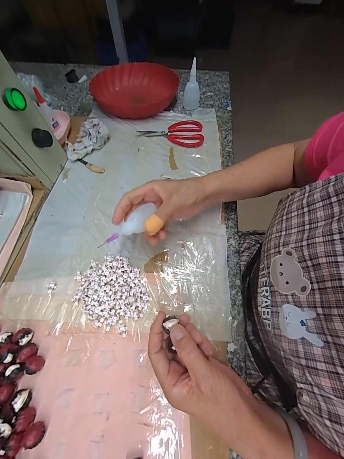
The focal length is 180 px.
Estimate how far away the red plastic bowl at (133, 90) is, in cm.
52.0
